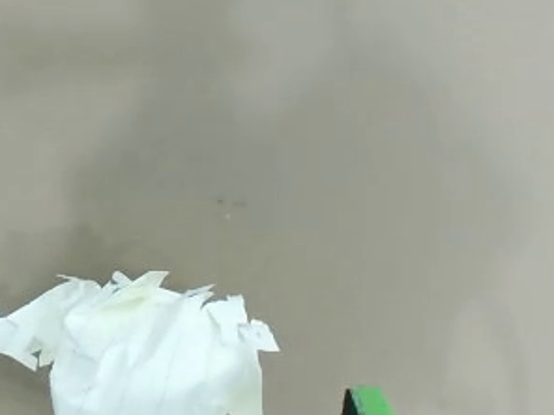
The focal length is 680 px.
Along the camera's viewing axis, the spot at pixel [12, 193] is 156 millimeters out.
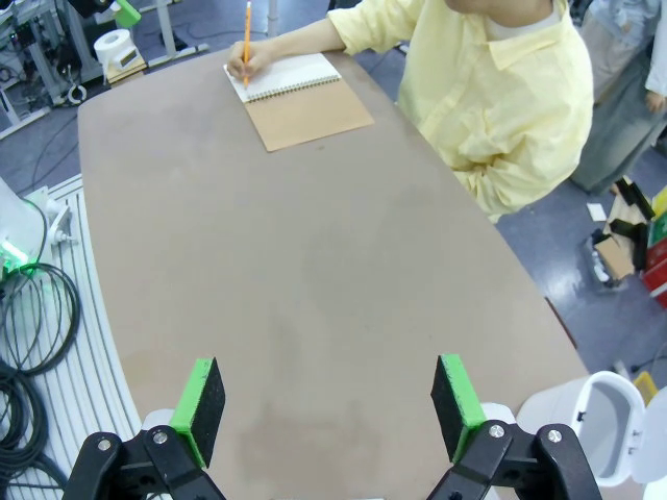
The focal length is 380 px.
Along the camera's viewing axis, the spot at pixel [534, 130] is 537 millimeters out.
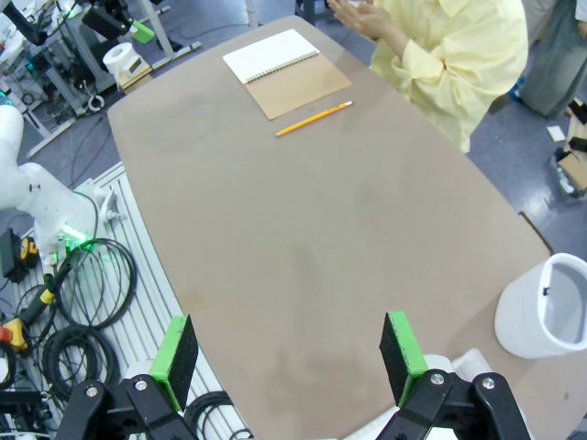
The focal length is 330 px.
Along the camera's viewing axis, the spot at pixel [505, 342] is 427 millimeters out.
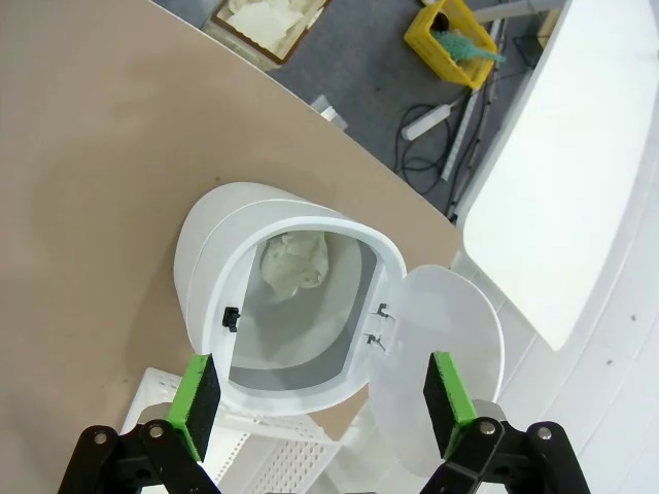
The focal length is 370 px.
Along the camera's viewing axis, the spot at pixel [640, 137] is 745 millimeters out.
